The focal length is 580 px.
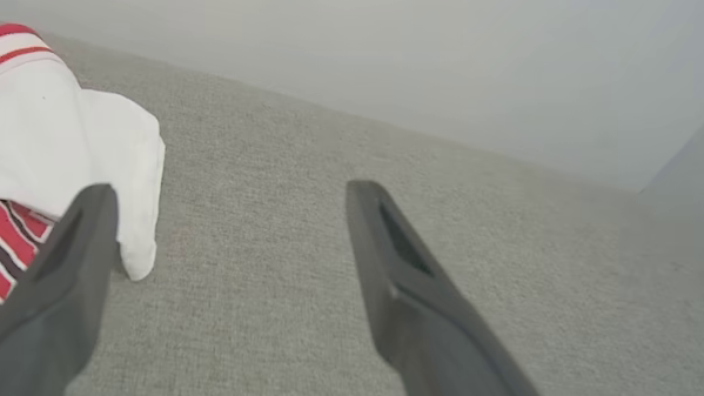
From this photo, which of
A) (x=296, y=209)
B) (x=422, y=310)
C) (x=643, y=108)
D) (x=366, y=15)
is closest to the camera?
(x=422, y=310)

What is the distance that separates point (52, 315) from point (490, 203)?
0.369 meters

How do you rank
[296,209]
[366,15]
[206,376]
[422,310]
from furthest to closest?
[366,15]
[296,209]
[206,376]
[422,310]

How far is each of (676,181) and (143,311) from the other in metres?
0.805

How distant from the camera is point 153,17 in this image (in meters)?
0.534

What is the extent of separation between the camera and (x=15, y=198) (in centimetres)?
20.5

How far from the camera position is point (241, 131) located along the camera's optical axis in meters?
0.362

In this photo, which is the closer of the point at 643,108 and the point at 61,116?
the point at 61,116

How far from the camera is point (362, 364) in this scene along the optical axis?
10.55 inches

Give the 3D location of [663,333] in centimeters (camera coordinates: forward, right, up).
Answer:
(38.6, 17.7, -7.6)

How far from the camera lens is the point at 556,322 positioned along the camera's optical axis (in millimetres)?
346

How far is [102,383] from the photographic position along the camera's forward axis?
21.1 centimetres

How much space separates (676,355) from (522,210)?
11.5cm

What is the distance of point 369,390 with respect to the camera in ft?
0.854

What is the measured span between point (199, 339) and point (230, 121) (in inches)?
6.49

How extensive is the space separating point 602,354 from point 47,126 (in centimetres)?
30.2

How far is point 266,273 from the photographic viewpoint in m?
0.280

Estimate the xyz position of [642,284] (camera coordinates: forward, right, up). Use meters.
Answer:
(0.419, 0.181, -0.053)

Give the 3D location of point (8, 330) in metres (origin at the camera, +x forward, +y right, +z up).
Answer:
(0.069, -0.043, -0.017)

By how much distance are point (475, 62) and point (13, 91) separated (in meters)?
0.518

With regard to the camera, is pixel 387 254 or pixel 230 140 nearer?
pixel 387 254

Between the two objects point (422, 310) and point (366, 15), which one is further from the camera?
point (366, 15)

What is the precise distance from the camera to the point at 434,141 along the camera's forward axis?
47.0 centimetres
